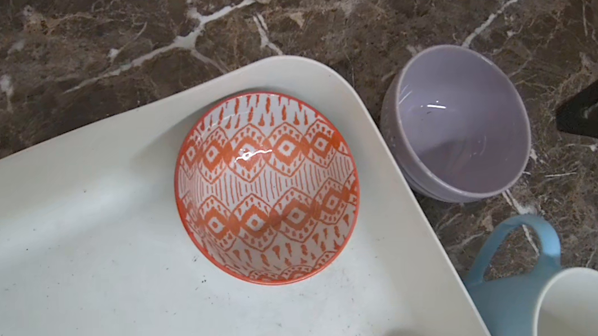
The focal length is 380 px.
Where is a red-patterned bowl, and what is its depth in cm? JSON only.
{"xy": [266, 190], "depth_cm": 27.7}
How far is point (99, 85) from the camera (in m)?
0.288
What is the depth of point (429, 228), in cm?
23.1
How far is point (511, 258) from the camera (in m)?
0.336
